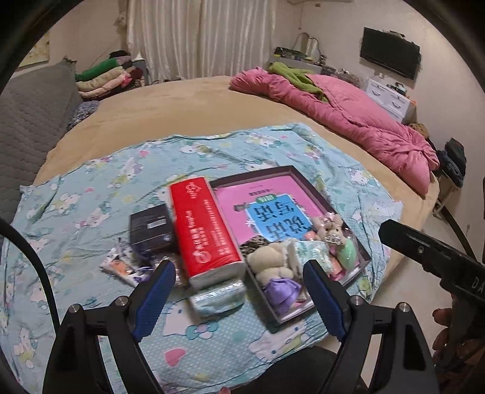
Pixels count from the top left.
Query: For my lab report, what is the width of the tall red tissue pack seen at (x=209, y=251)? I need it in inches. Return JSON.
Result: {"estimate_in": 3}
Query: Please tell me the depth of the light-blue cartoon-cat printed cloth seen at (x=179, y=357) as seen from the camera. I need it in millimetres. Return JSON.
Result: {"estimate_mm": 196}
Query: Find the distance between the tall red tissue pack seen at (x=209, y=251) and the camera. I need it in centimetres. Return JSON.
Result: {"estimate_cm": 23}
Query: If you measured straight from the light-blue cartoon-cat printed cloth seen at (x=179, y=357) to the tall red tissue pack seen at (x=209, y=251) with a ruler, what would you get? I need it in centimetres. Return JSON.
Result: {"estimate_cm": 17}
